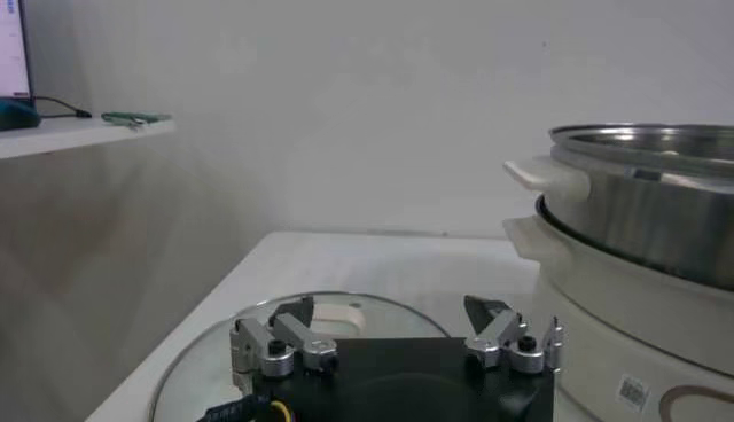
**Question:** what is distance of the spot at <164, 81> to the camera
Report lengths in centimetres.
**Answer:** 66.1 cm

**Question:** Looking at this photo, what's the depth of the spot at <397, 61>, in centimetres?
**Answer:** 61.1 cm

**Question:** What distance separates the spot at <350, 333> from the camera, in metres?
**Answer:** 0.323 m

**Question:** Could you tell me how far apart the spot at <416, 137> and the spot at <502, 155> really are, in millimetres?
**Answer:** 149 mm

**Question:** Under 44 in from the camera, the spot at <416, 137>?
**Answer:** yes

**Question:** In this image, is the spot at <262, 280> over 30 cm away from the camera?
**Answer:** yes

